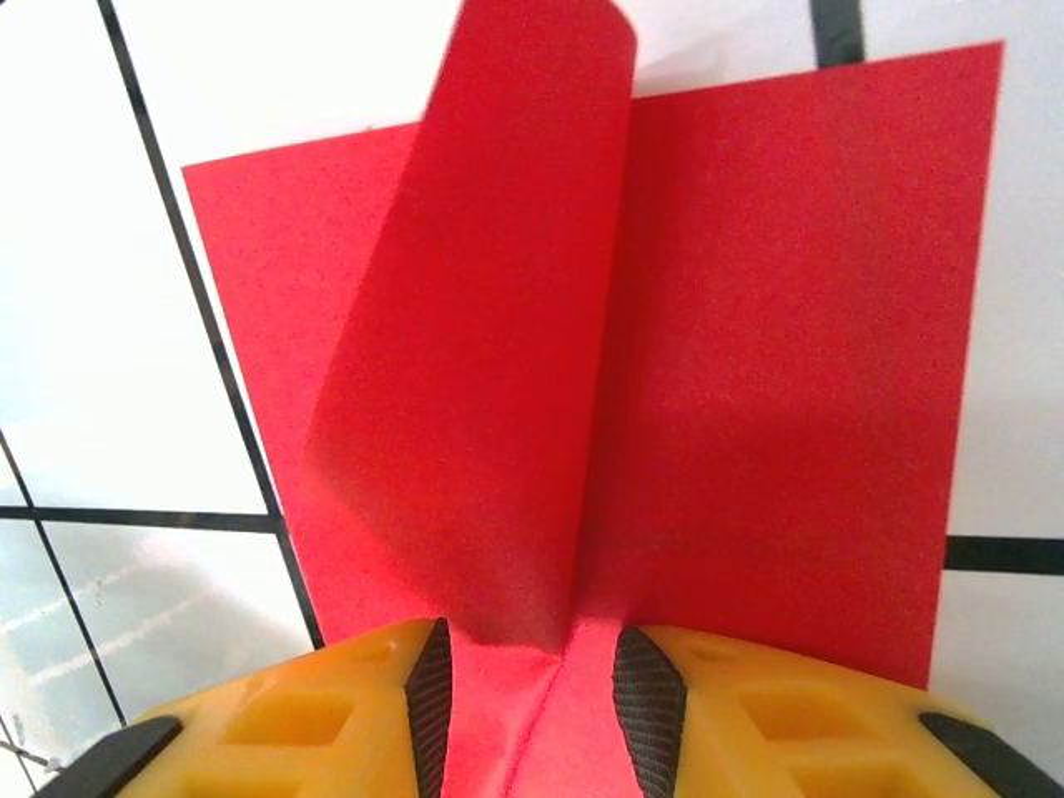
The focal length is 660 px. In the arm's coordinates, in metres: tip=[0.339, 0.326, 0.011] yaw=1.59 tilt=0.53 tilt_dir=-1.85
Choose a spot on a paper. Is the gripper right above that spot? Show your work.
Paper: at (482, 333)
Going straight down, the gripper lands at: (547, 646)
Error right in the picture ≈ -0.007 m
Error up in the picture ≈ 0.045 m
Picture right, in the arm's axes = (cos(yaw), sin(yaw)) = (cos(1.59), sin(1.59)) = (-0.019, 1.000)
Picture up, in the arm's axes = (-sin(yaw), cos(yaw)) = (-1.000, -0.019)
Move = error right × picture right + error up × picture up = -0.007 × (-0.019, 1.000) + 0.045 × (-1.000, -0.019) = (-0.045, -0.008) m
New position = tip + move = (0.339, 0.326) + (-0.045, -0.008) = (0.294, 0.318) m
Distance to move = √((-0.045)² + (-0.008)²) = 0.046 m
Lined up (within 0.02 m)? 0.046 ≥ 0.02, so no
